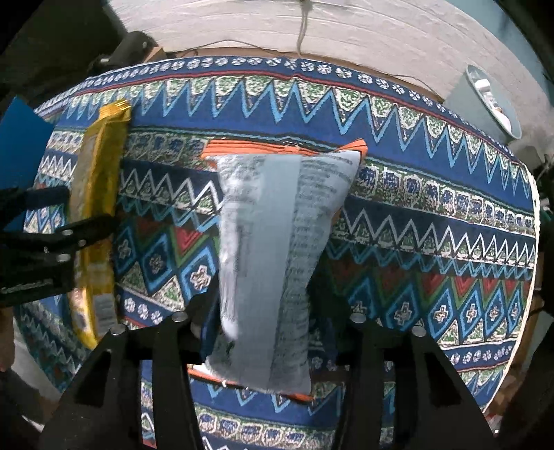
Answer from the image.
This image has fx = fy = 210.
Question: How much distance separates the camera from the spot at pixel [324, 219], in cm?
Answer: The camera is 9.6cm from the spot at pixel [324, 219].

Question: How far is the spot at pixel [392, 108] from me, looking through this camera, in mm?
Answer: It's 120mm away.

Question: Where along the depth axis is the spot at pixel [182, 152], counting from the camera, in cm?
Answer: The spot at pixel [182, 152] sits about 14.4cm away.

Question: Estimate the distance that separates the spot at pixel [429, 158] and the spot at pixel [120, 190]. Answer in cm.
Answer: Approximately 24.5cm.

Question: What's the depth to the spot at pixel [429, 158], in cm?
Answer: 12.0cm from the camera.

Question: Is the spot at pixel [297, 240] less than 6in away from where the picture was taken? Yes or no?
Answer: yes

